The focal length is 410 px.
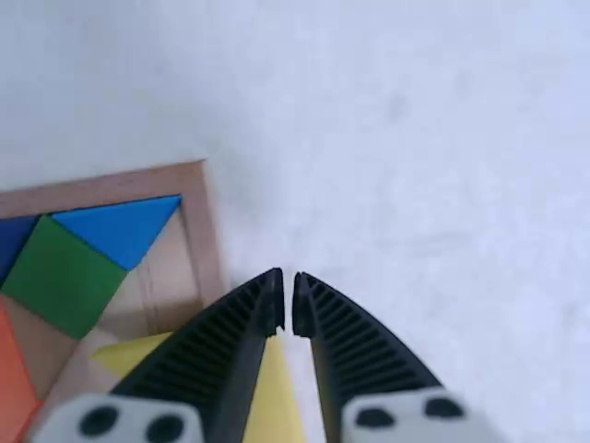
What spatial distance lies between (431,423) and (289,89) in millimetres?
103

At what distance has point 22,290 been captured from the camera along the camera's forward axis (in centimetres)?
15.9

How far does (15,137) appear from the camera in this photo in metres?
0.14

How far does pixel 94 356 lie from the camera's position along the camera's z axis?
0.548 ft

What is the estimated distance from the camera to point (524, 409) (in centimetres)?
16.7

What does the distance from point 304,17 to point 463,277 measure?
10.4cm

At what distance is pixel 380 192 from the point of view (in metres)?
0.14

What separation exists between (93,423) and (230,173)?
0.09 m

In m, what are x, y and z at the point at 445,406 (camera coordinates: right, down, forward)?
(0.026, 0.034, 0.077)

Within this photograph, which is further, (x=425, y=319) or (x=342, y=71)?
(x=425, y=319)

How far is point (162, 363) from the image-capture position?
0.293 feet

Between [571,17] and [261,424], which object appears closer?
[571,17]

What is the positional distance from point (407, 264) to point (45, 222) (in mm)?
132

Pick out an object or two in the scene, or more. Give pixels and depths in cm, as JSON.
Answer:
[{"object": "yellow triangle", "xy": [276, 392], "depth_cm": 16.4}]

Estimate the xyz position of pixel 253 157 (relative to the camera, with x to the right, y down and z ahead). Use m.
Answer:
(-0.017, -0.022, 0.143)

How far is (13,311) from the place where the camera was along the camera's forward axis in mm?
163

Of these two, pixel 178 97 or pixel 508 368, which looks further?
pixel 508 368

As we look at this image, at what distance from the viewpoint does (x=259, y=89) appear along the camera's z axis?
0.445ft
